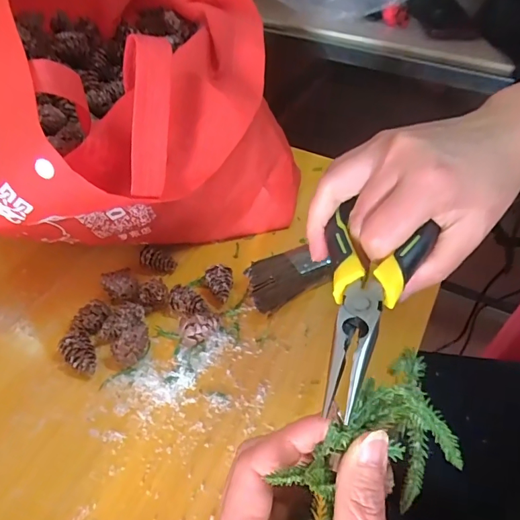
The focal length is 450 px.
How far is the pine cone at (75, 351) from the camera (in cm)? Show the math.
Edges: (83, 331), (83, 374)
True size ≈ 3.2 cm
Size in pixels = 374 − 331 = 43 px
Depth = focal length × true size ÷ size in pixels = 450 × 3.2 ÷ 43 = 33.5 cm
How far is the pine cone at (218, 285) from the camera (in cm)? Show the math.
Edges: (221, 264), (221, 302)
True size ≈ 3.3 cm
Size in pixels = 302 − 264 = 38 px
Depth = focal length × true size ÷ size in pixels = 450 × 3.3 ÷ 38 = 39.1 cm
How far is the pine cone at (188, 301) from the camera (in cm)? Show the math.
Edges: (169, 302), (205, 302)
True size ≈ 3.0 cm
Size in pixels = 205 − 169 = 36 px
Depth = focal length × true size ÷ size in pixels = 450 × 3.0 ÷ 36 = 37.5 cm
